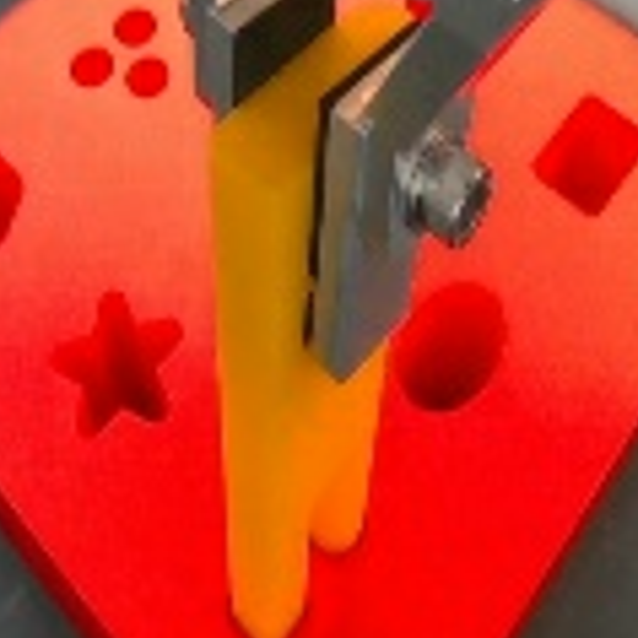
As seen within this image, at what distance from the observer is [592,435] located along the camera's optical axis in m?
0.23

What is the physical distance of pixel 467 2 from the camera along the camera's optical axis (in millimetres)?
102

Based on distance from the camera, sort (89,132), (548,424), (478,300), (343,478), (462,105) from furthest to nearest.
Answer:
1. (89,132)
2. (478,300)
3. (548,424)
4. (343,478)
5. (462,105)

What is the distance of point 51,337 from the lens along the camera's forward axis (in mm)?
240

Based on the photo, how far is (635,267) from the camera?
25.8 centimetres

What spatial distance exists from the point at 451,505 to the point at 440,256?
0.06 meters

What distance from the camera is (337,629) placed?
20.4 cm

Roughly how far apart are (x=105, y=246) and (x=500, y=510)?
12.9 centimetres

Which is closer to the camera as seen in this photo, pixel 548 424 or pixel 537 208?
pixel 548 424

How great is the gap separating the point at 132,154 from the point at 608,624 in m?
0.18

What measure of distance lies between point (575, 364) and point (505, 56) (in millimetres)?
94

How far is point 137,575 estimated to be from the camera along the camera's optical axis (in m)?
0.21

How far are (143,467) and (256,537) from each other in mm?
62

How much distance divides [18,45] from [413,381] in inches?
6.33

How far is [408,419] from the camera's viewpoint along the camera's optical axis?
0.23 m

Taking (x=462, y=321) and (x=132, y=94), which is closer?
(x=462, y=321)

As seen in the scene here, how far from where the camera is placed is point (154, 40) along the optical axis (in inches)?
11.72

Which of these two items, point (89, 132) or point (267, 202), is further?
point (89, 132)

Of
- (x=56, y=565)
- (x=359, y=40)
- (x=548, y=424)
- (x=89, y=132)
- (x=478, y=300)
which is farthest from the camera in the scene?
(x=89, y=132)

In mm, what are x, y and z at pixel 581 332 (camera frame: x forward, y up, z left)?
(247, -3, -74)

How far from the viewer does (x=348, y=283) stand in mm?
124

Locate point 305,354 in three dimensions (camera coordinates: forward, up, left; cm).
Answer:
(14.7, -0.5, 0.2)

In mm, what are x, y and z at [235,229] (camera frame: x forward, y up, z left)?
(127, 10, 13)
